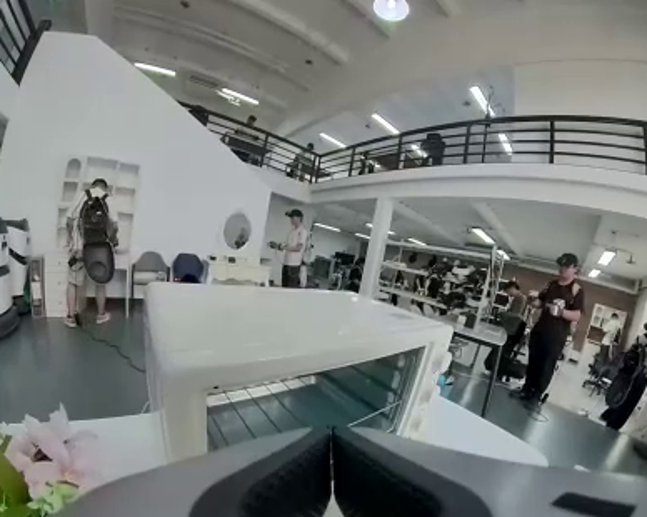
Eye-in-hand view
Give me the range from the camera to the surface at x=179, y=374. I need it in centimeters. 12.7 centimeters
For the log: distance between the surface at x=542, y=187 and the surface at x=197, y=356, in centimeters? 375.7 centimeters
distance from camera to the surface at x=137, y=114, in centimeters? 274.9 centimeters
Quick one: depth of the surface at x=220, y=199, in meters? 3.673 meters
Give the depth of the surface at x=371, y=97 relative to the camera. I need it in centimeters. 547.1 centimeters
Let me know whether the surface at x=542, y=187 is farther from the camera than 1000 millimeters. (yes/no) yes
